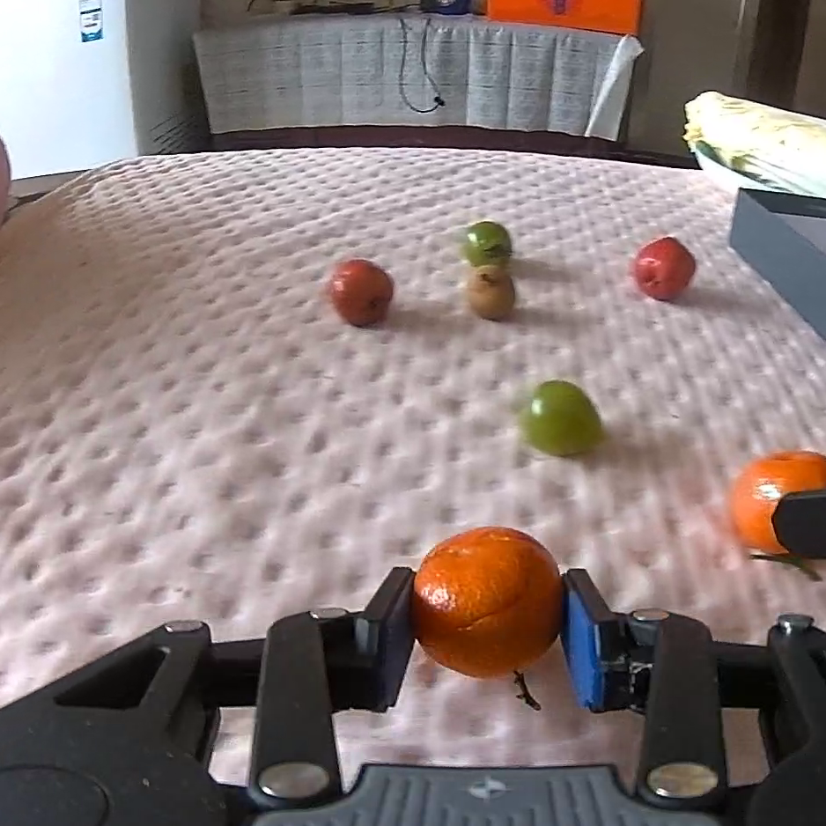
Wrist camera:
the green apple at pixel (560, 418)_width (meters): 0.031
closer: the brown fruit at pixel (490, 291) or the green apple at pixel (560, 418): green apple
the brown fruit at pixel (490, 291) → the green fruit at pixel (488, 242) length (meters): 0.053
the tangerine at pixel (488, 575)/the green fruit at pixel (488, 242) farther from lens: green fruit
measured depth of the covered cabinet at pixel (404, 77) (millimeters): 1604
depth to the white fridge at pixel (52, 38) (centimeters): 123.1
